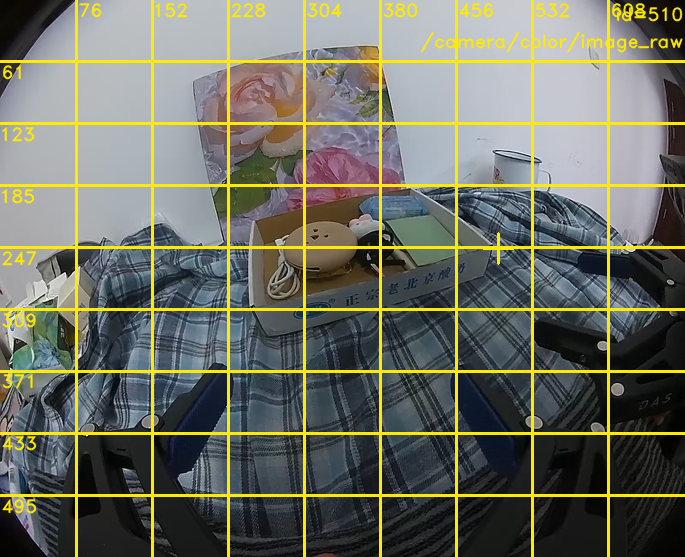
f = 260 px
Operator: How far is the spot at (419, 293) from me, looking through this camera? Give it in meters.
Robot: about 0.241 meters
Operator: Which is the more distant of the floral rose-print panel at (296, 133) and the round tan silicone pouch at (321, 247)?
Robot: the floral rose-print panel
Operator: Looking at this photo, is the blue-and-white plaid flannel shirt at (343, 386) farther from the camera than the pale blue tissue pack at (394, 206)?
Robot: no
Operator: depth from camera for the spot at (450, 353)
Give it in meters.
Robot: about 0.190 meters
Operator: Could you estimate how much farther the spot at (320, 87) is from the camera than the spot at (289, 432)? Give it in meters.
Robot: about 0.158 meters
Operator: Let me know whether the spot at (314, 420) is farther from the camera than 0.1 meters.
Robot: yes
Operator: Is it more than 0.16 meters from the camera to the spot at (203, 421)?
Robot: no
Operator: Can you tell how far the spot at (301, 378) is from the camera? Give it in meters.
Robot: about 0.179 meters
